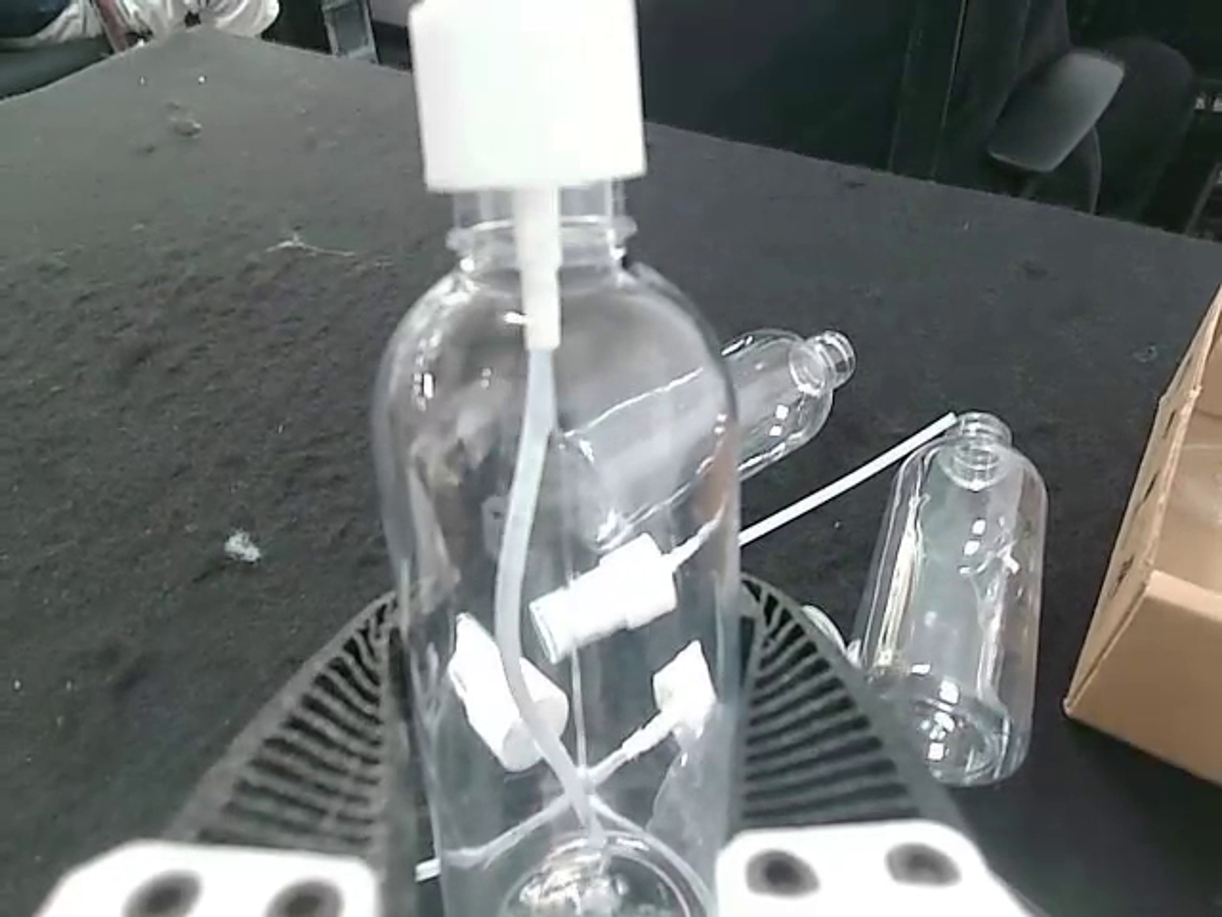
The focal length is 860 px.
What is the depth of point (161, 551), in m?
0.276
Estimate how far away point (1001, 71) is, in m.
0.649
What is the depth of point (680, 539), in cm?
13.1
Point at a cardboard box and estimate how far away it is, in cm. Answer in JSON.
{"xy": [1148, 679], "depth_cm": 19.9}
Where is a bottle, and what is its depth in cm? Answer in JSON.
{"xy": [948, 621], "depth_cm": 21.3}
